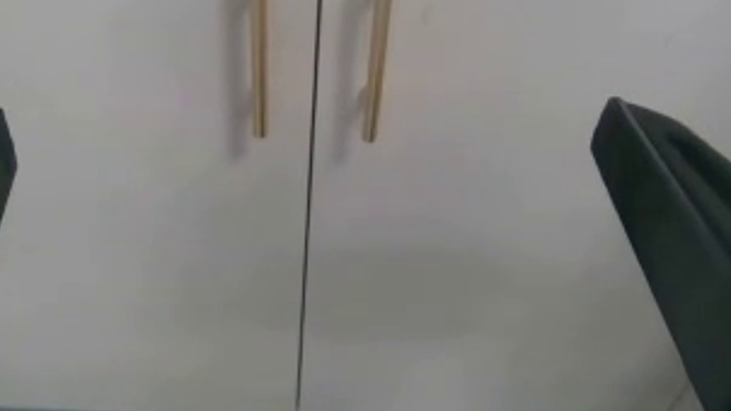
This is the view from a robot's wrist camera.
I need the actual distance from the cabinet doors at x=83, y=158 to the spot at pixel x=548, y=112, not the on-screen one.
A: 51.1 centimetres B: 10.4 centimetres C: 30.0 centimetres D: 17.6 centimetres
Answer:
C
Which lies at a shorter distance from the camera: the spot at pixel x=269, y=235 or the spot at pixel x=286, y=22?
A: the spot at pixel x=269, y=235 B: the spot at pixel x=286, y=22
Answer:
B
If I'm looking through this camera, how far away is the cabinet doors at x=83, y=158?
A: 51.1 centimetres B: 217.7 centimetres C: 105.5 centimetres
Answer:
A
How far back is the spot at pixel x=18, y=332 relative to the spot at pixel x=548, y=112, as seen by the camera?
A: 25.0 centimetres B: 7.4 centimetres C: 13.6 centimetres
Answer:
C
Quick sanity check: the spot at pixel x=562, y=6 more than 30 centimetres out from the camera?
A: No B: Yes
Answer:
B
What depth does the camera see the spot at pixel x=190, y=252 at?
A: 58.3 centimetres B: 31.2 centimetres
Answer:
A
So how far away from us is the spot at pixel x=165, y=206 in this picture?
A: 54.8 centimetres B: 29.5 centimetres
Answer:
A
